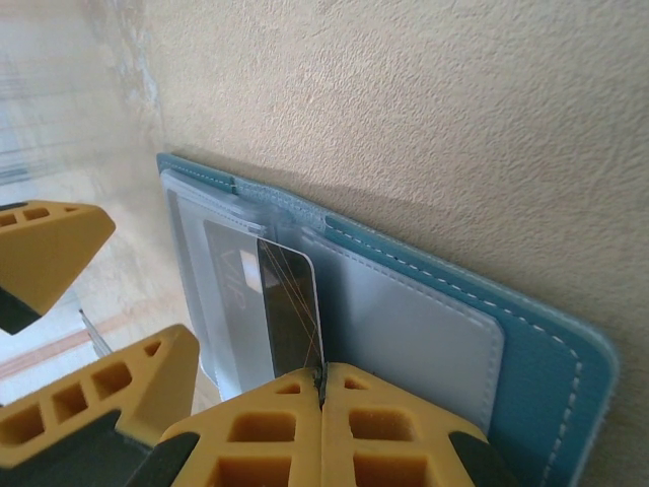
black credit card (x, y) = [289, 299]
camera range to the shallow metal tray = Shallow metal tray not visible
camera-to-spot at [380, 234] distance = 83 millimetres
